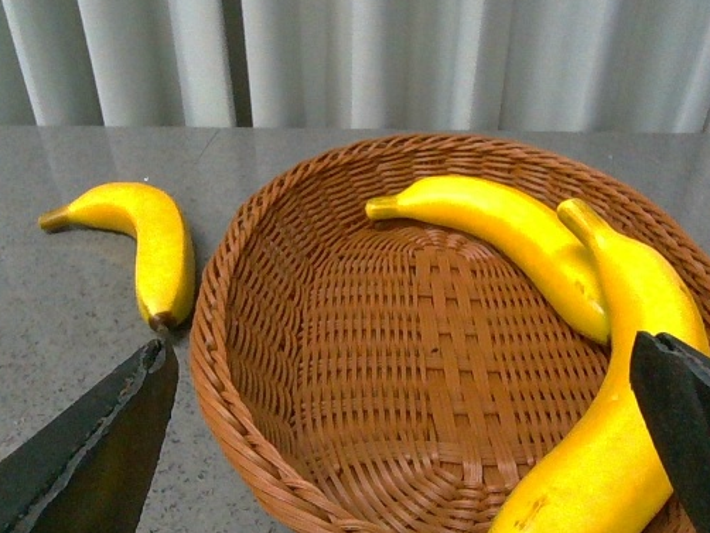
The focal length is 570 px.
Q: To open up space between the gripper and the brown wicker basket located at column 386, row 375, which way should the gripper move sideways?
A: left
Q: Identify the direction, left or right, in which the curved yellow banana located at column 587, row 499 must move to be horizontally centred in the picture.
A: left
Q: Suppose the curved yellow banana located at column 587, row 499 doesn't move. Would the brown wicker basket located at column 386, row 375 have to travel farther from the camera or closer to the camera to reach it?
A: closer
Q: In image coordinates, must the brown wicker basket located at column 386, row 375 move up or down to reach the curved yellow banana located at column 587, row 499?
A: down
